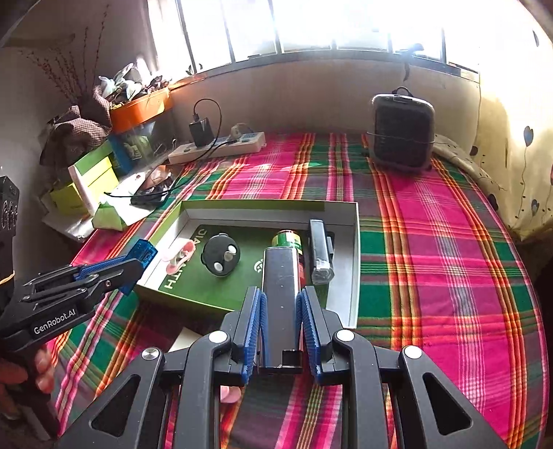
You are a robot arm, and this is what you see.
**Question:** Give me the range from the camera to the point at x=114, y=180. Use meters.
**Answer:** 0.535 m

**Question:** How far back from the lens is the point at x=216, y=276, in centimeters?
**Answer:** 23.6 cm

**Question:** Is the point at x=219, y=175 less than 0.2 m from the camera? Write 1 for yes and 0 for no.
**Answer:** 0

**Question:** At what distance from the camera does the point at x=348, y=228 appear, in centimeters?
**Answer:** 25.7 cm

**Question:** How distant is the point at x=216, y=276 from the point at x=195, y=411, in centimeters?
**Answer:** 20.1 cm

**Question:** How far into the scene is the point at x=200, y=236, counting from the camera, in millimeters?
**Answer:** 290 mm

